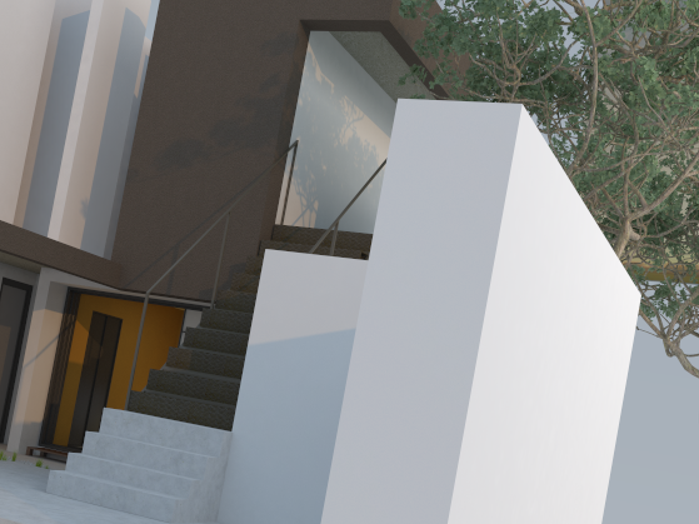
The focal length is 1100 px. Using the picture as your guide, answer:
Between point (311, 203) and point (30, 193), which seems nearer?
point (311, 203)

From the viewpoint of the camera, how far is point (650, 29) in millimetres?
9733

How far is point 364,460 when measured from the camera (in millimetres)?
4166

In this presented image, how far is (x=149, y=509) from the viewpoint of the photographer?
806 centimetres

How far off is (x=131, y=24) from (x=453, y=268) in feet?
34.2

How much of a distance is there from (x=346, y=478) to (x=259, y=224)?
7.46 metres

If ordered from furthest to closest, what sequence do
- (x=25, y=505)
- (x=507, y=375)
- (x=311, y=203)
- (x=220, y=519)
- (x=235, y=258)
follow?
(x=311, y=203), (x=235, y=258), (x=220, y=519), (x=25, y=505), (x=507, y=375)

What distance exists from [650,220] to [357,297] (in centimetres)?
780

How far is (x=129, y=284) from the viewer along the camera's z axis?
39.0 ft

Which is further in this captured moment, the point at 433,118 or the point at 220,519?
the point at 220,519

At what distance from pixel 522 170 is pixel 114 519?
177 inches

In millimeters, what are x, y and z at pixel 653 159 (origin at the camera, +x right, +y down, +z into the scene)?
(2734, -908, 10470)

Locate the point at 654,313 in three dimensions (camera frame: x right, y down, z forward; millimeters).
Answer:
(4676, 815, 17558)

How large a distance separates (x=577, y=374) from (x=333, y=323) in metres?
2.90

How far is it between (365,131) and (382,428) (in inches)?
392

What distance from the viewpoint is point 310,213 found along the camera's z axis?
12.6 m

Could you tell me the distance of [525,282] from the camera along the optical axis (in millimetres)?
4673

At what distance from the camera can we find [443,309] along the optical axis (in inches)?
165

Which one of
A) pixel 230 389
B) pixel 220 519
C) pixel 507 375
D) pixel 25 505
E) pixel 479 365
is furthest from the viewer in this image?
pixel 230 389

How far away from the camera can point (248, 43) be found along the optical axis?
39.2 feet

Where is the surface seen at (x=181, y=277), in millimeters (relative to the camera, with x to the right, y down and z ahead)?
(-1780, 155, 11676)

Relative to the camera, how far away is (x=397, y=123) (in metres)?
4.40

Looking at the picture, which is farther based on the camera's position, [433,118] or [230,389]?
[230,389]
